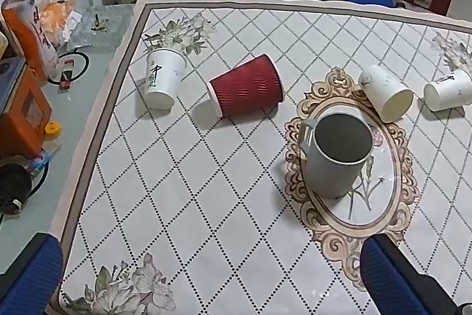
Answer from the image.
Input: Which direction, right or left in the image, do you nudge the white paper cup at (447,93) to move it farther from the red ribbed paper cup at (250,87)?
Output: Right.
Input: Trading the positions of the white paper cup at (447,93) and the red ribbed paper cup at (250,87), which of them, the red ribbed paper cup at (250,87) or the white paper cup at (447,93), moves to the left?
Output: The white paper cup.
